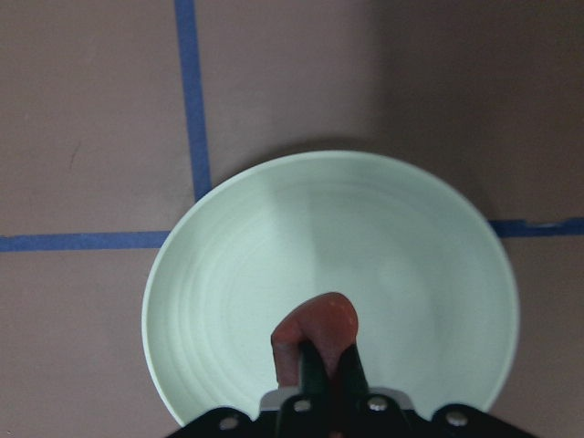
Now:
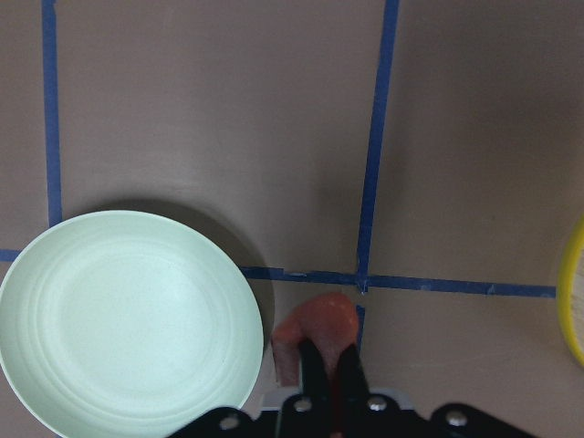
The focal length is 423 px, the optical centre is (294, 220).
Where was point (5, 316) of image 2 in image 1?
[154, 320]
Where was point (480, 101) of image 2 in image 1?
out of view
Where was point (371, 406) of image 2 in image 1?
on the gripper
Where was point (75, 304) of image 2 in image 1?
[237, 296]
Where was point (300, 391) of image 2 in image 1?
on the gripper
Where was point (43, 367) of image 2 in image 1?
[204, 381]
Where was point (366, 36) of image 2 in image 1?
out of view
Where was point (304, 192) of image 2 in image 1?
[558, 101]
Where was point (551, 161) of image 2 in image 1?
out of view
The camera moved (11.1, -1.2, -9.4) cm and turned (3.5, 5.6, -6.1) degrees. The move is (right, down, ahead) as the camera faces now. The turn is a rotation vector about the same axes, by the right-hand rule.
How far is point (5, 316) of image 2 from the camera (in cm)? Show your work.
In image 1: (154, 320)
Lens distortion: small
With the camera's turn undone = (154, 320) rotated by (-3.5, -5.6, 6.1) degrees = (92, 334)
Shift in x = 92 - 5 = 87 px
Pixels from centre = 92 - 294 = -202 px
Depth = (focal length * move right - pixels from centre * move ahead) / shift = (423 * 11.1 - (-202) * (-9.4)) / 87 = (4695.3 - 1898.8) / 87 = 2796.5 / 87 = 32.1 cm
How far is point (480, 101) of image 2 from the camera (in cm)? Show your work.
In image 1: out of view, so can't triangulate
Depth ~ 31.5 cm
